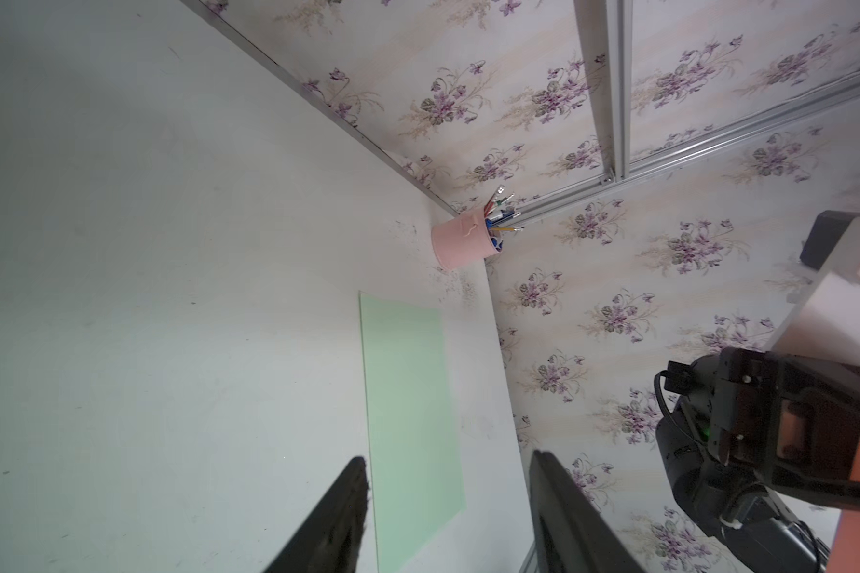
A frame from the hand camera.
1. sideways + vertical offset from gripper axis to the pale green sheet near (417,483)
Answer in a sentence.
The move is 1.9 inches to the left and 12.6 inches down.
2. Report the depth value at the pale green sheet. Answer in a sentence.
It's 16.7 inches away.
